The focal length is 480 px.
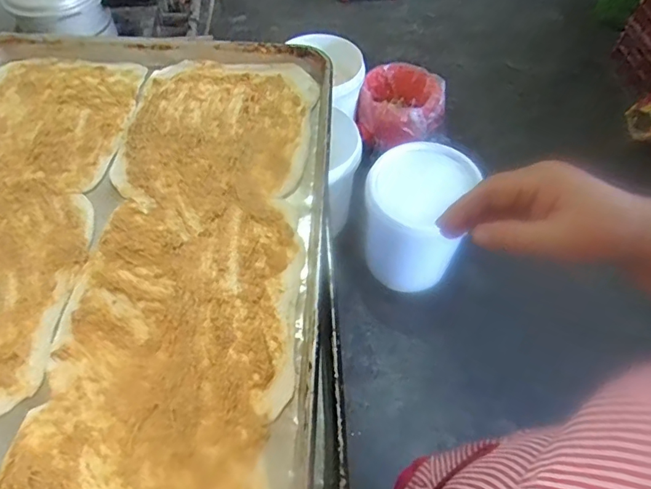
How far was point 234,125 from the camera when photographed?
19.35 inches

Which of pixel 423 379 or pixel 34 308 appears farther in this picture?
pixel 423 379

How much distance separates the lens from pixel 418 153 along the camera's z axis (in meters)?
1.326

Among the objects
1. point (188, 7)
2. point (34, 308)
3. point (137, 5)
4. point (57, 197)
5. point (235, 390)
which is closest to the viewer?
point (235, 390)

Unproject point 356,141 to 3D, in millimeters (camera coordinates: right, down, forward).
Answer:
(94, -309, 1441)

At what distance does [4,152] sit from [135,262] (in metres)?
0.199

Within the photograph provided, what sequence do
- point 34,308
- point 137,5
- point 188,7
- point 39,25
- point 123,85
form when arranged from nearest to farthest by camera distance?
point 34,308, point 123,85, point 39,25, point 137,5, point 188,7

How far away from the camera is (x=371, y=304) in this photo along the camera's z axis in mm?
1511

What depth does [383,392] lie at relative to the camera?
4.378 ft

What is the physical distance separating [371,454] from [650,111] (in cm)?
173.4

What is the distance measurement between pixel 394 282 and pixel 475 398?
413 millimetres

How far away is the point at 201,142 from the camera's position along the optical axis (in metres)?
0.479

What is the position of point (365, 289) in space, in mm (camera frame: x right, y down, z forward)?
(130, 144, 1539)

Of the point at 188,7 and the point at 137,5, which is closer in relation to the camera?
the point at 137,5

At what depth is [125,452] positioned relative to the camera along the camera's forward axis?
32.2 centimetres

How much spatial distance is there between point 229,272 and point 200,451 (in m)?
0.136

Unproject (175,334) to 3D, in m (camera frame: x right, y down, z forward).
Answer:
(-0.114, 0.069, 0.363)

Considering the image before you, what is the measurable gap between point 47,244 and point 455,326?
1.244m

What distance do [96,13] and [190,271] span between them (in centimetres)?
138.7

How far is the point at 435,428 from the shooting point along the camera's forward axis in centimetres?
128.2

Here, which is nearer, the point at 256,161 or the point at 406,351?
the point at 256,161

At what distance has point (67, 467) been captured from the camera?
316 millimetres

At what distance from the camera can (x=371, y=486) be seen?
1211mm
